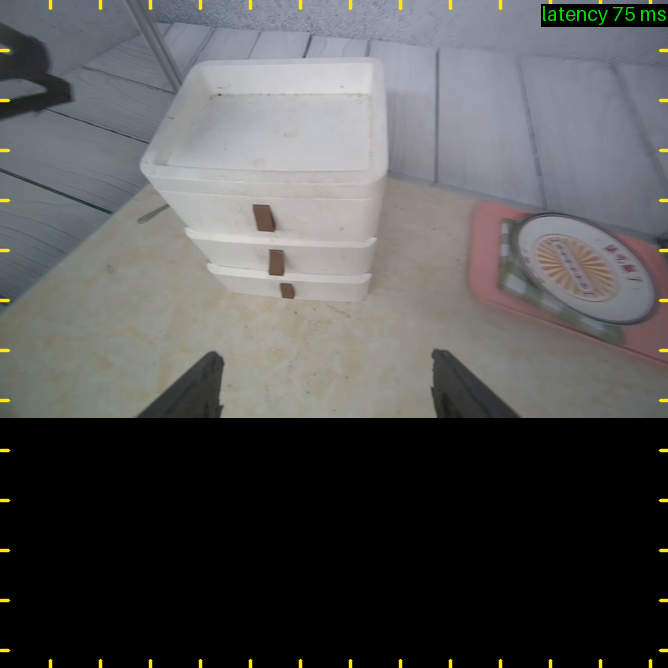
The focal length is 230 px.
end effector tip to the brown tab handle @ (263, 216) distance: 7.6 inches.
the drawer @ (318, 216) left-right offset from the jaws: Left by 0.6 inches.
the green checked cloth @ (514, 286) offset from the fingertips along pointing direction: 9.6 inches.
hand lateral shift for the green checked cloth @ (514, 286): Right by 12.0 inches.
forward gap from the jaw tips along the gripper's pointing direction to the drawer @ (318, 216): 6.8 inches.
